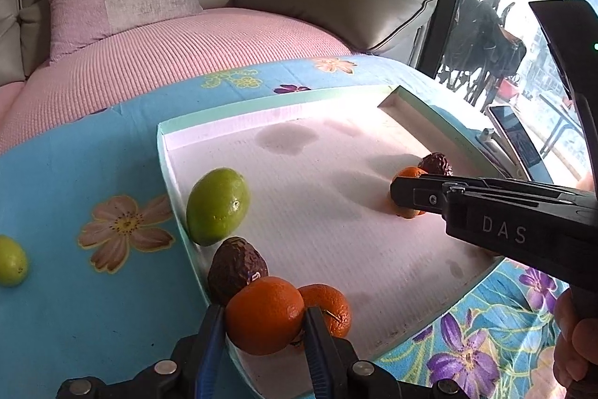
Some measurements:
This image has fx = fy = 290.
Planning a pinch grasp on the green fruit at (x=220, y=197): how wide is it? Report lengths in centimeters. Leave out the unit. 3.6
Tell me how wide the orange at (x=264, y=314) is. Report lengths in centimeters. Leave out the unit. 3.4
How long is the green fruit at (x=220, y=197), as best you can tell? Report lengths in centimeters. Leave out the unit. 5.3
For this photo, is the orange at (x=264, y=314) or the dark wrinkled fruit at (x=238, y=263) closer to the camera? orange
